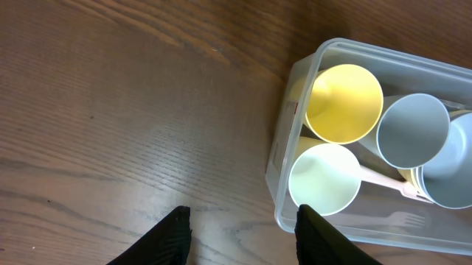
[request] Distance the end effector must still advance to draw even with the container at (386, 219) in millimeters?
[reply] ~195 mm
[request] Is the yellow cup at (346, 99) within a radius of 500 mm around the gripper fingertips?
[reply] yep
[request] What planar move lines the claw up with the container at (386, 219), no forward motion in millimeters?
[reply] 225 mm to the right, 205 mm down
